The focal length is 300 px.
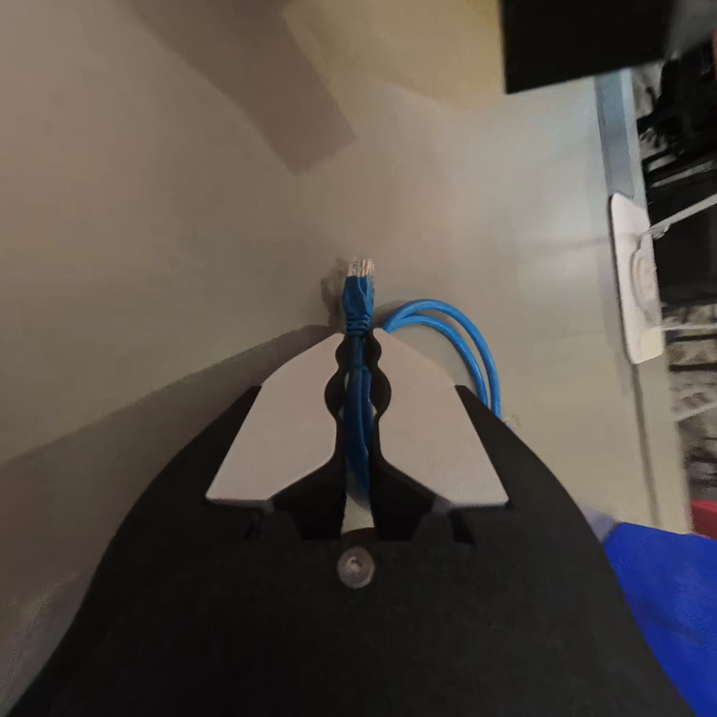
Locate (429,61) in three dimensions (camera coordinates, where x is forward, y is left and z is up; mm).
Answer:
(201, -47, 199)

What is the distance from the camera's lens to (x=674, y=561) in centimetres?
26.2

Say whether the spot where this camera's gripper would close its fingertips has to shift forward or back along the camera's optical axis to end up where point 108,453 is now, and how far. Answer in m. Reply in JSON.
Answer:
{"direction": "back", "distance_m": 0.045}

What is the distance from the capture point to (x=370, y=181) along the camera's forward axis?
16.8cm

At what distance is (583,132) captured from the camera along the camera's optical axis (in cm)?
35.5

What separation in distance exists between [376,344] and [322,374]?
1.06 inches

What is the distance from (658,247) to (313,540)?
1.947 meters

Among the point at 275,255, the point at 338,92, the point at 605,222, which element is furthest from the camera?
the point at 605,222

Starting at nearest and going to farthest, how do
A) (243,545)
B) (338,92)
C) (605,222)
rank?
1. (243,545)
2. (338,92)
3. (605,222)

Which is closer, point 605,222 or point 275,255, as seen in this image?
point 275,255

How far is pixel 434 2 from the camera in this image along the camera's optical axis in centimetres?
20.8

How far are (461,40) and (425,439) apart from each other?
30.2 centimetres

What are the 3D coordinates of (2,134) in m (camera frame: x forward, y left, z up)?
(0.089, 0.105, 0.066)

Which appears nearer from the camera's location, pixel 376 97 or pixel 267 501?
pixel 267 501

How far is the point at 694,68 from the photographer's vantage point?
66.47 inches

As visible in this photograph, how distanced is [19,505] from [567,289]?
39.4 centimetres

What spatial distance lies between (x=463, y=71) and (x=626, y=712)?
0.321 m

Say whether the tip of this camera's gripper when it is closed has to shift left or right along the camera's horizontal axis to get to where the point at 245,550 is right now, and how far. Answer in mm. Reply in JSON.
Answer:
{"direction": "left", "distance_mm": 18}

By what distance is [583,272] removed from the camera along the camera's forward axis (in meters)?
0.329

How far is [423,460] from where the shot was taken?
0.072 metres

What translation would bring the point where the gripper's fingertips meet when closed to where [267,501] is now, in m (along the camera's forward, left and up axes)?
(-0.081, 0.018, -0.039)

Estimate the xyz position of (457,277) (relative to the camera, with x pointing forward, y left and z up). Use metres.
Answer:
(0.206, -0.068, 0.055)

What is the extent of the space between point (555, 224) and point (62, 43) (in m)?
0.353

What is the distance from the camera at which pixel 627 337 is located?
15.20 inches

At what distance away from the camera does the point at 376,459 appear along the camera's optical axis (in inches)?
2.81

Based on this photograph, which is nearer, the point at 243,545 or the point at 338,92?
the point at 243,545

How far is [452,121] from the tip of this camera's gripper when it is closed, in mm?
185
